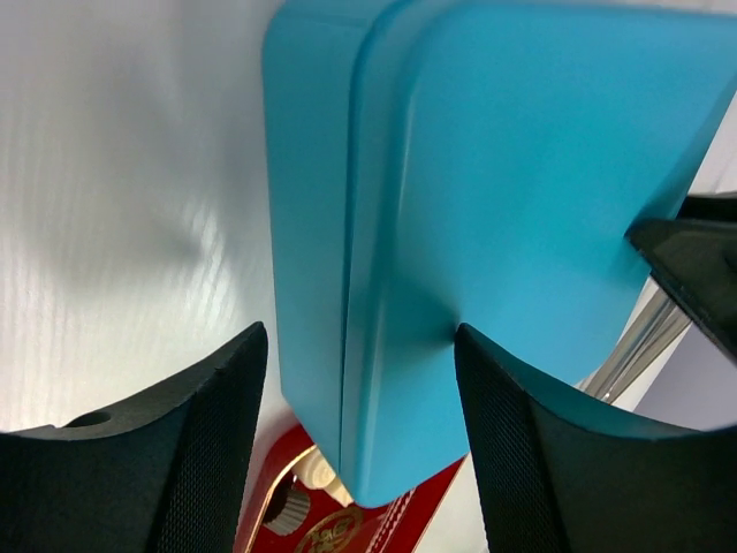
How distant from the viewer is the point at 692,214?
246 mm

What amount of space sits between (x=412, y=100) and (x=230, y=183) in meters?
0.080

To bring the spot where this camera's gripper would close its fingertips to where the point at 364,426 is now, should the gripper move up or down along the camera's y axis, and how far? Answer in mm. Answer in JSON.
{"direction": "down", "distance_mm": 28}

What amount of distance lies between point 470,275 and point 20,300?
0.437 feet

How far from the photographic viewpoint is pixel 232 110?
5.56 inches

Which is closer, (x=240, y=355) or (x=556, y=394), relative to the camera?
(x=556, y=394)

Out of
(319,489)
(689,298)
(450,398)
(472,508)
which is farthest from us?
(472,508)

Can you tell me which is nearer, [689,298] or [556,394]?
[556,394]

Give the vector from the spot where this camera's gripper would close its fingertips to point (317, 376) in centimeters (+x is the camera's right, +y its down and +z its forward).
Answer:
(-1.5, 1.6, 1.1)

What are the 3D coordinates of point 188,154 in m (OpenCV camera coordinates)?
(-0.056, -0.039, 0.140)

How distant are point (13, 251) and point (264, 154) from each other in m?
0.078

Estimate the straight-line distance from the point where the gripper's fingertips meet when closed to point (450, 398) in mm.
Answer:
44

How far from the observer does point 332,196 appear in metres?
0.120

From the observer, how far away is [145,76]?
0.406ft

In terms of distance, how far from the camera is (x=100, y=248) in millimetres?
138

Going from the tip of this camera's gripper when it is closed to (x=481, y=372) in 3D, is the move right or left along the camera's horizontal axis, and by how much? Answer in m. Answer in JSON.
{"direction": "right", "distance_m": 0.032}

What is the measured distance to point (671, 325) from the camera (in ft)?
1.638

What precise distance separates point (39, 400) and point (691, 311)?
25.1 centimetres

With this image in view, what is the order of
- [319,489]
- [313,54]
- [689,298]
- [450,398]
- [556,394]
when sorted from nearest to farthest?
[556,394], [313,54], [450,398], [689,298], [319,489]

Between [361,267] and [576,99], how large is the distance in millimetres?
77

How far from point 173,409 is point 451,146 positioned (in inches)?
3.21

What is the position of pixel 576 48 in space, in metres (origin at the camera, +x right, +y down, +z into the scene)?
(0.053, -0.059, 0.116)

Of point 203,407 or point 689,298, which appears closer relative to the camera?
point 203,407

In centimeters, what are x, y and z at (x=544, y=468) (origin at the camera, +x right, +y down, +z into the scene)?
(3.0, 3.2, 7.6)

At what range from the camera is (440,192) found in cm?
11.2

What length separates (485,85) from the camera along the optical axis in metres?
0.104

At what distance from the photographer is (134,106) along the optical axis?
126 mm
